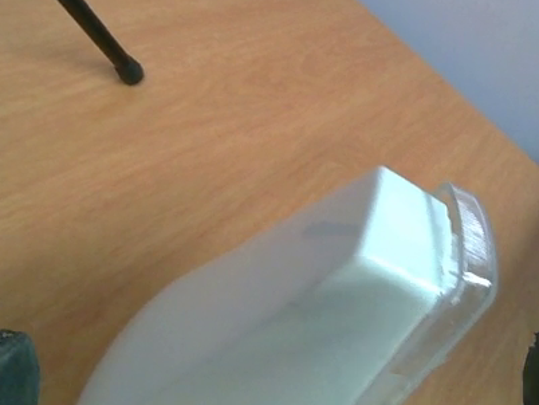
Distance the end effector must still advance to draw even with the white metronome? 1.8 inches
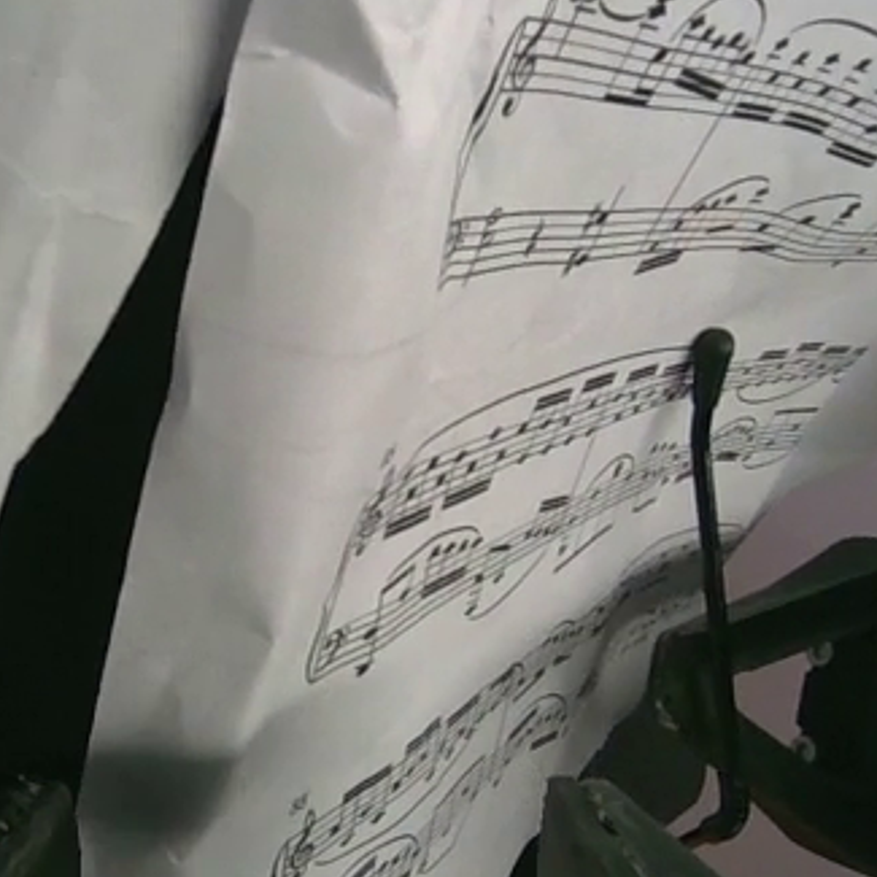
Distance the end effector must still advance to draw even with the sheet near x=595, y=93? 1.2 inches
